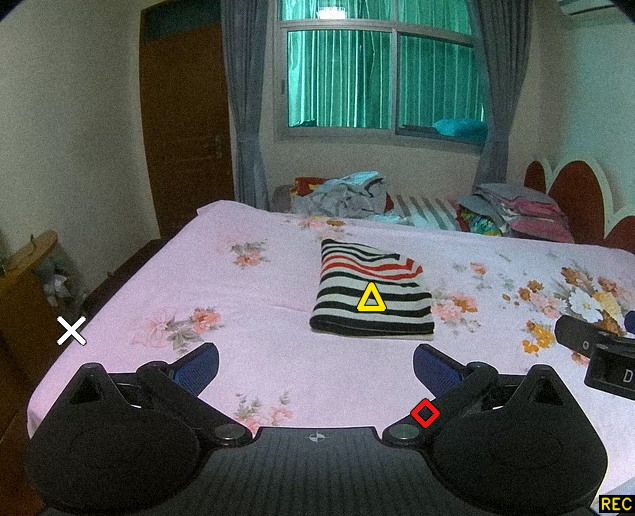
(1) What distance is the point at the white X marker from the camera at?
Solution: 1.51m
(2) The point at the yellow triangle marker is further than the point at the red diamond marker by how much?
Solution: 0.48m
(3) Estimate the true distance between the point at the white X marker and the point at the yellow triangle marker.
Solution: 2.09m
